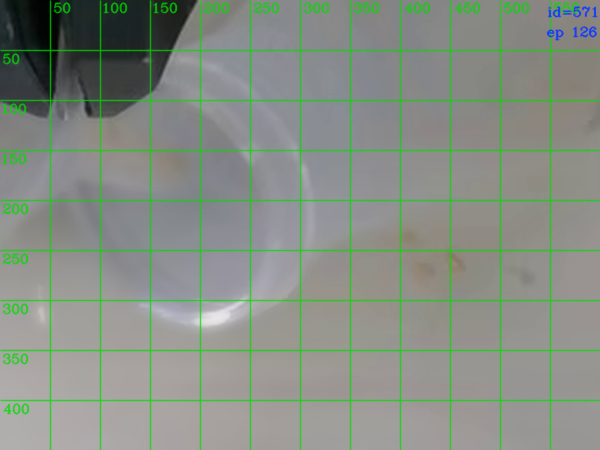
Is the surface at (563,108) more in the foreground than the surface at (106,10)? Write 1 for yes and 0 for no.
0
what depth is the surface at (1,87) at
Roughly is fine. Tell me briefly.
8 cm or so.
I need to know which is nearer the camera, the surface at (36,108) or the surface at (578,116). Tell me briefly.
The surface at (36,108), it seems.
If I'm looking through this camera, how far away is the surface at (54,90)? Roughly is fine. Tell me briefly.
Roughly 8 cm from the viewpoint.
